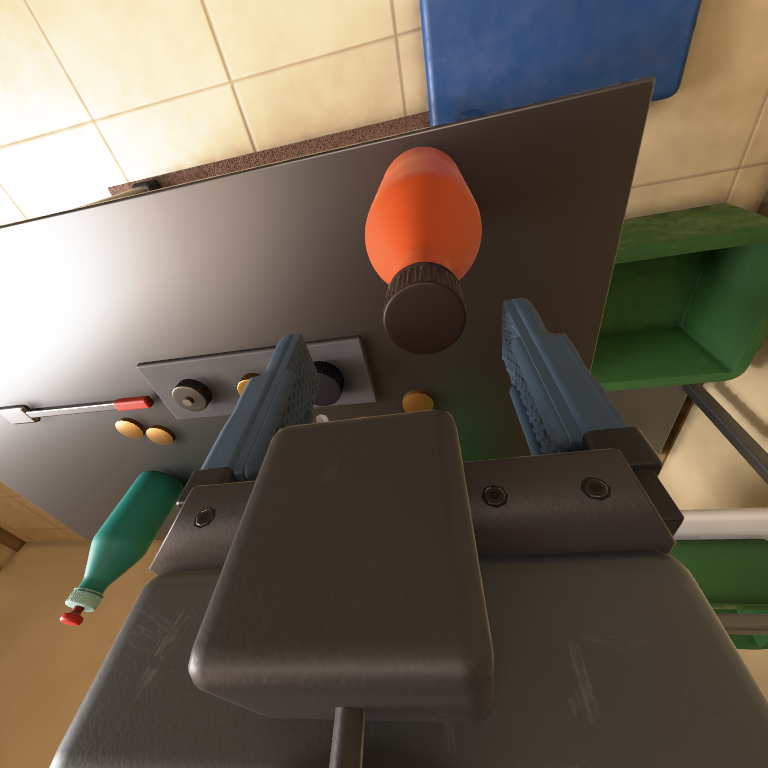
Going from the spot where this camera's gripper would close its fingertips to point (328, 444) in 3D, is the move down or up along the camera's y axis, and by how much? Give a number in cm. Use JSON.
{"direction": "down", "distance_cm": 2.7}

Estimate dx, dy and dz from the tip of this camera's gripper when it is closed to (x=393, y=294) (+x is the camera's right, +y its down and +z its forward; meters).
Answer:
(-0.005, -0.015, -0.029)

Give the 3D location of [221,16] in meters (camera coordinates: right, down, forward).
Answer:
(-0.376, -0.850, 0.806)

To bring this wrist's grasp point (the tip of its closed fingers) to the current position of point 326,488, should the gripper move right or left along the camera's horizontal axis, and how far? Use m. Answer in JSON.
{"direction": "left", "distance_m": 0.016}

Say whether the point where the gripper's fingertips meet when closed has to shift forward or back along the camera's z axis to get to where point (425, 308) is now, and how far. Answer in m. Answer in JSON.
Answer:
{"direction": "back", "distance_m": 0.028}

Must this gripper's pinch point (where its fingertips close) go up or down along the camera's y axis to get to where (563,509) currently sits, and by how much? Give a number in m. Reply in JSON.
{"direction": "down", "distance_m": 0.040}

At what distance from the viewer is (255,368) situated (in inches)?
16.97

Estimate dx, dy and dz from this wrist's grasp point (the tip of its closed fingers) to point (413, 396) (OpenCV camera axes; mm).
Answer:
(29, 34, 283)

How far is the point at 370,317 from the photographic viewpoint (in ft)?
1.254

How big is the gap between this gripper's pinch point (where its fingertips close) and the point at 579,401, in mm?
81

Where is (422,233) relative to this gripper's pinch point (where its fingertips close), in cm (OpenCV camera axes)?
(1.0, -5.3, 0.8)

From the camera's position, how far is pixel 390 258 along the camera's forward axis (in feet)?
0.573

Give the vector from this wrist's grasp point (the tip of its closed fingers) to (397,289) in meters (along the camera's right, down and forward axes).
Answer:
(-0.004, -0.017, -0.030)

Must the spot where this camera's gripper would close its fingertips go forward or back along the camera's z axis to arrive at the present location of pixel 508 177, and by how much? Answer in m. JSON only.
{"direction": "forward", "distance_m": 0.132}

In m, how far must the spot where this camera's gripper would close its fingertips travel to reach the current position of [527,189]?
0.229

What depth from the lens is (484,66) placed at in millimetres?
782

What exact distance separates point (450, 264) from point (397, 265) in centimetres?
2.5

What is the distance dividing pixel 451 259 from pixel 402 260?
25mm

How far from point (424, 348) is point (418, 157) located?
6.38 inches

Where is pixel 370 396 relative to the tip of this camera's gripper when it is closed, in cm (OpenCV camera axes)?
(-2.6, 3.4, 28.9)
